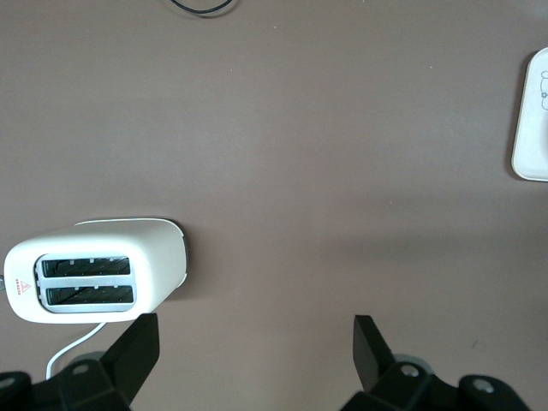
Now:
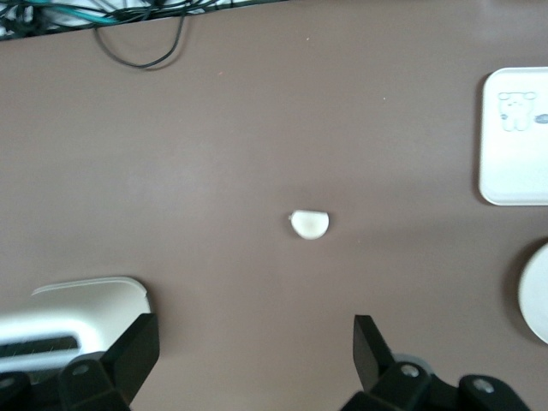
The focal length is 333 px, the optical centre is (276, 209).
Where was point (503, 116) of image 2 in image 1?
[544, 95]
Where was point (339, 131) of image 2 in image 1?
[384, 95]
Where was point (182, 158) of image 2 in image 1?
[229, 108]
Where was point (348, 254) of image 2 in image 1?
[380, 215]
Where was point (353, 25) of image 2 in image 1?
out of view
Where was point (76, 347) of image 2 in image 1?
[125, 272]
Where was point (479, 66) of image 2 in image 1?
[528, 42]
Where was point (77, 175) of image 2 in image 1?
[125, 115]
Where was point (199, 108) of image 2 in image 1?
[250, 60]
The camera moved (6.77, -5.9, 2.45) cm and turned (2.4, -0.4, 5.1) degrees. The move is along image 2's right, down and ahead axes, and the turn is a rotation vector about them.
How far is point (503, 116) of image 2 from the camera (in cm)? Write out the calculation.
Same point in image 1: (544, 95)
Lens distortion: small
With the camera's turn undone = (544, 95) rotated by (-2.4, 0.4, -5.1) degrees = (533, 87)
Parallax in x = 533 - 503 = 30 px
Pixels from centre = 533 - 276 = 257 px
Depth = (focal length · move right - pixels from centre · move ahead) / parallax = (333 · 6.77 - 257 · 2.45) / 30 = (2254.41 - 629.65) / 30 = 1624.76 / 30 = 54.2 cm
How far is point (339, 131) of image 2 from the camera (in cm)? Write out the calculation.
Same point in image 1: (384, 95)
Lens distortion: small
With the camera's turn undone = (384, 95) rotated by (-2.4, 0.4, -5.1) degrees = (375, 101)
Parallax in x = 375 - 339 = 36 px
Pixels from centre = 375 - 276 = 99 px
Depth = (focal length · move right - pixels from centre · move ahead) / parallax = (333 · 6.77 - 99 · 2.45) / 36 = (2254.41 - 242.55) / 36 = 2011.86 / 36 = 55.9 cm
